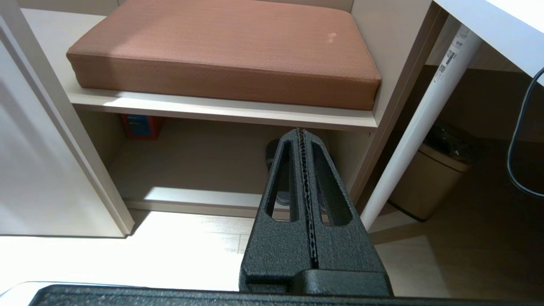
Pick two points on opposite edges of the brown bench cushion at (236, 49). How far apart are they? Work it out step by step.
Real size ≈ 66.8 cm
Edges: (82, 37), (372, 60)
Size in pixels = √((372 − 82)² + (60 − 37)²) = 291 px
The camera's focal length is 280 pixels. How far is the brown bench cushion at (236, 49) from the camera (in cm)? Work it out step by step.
Depth = focal length × real size / size in pixels = 280 × 66.8 / 291 = 64.3 cm
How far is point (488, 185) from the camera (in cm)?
107.9
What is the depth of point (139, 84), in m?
0.622
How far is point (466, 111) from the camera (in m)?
1.196
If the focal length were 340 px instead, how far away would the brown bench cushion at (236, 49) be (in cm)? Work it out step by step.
Depth = focal length × real size / size in pixels = 340 × 66.8 / 291 = 78.0 cm
